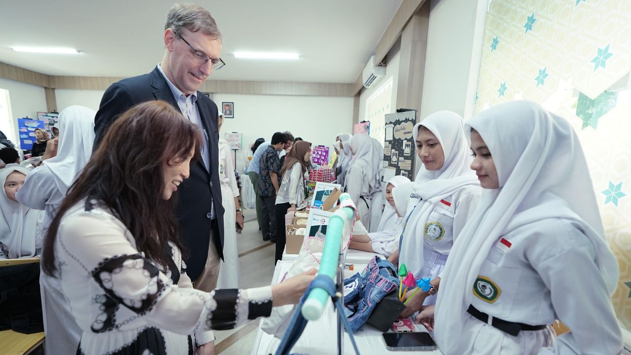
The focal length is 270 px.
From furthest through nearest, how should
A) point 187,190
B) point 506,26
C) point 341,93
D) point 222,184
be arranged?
point 341,93, point 222,184, point 506,26, point 187,190

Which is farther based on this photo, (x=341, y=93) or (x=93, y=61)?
(x=341, y=93)

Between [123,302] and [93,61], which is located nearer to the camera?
[123,302]

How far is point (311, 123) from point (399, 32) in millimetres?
4828

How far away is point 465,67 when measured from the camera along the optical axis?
2.10m

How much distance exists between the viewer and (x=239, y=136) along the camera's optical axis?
7.88m

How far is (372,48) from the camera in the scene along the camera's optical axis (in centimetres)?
478

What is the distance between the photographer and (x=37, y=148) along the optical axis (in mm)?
5449

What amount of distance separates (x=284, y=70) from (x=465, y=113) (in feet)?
17.1

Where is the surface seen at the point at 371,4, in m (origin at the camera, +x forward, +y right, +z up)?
(3.26, 0.69, 2.11)

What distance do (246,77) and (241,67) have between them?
1.07 metres

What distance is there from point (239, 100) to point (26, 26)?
4.46 m

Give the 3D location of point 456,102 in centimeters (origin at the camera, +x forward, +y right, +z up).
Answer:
(223, 117, 63)

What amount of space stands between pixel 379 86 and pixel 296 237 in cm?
455

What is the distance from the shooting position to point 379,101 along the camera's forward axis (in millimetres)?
5520

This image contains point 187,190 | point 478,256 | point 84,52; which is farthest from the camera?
point 84,52

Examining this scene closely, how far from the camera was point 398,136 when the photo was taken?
2764 millimetres

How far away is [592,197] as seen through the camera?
2.50ft

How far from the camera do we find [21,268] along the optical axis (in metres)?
1.41

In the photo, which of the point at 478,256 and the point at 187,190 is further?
the point at 187,190

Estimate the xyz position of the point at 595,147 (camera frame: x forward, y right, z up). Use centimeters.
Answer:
(109, 114, 12)

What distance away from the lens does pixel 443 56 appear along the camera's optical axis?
2561 millimetres

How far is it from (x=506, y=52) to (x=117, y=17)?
15.0 ft
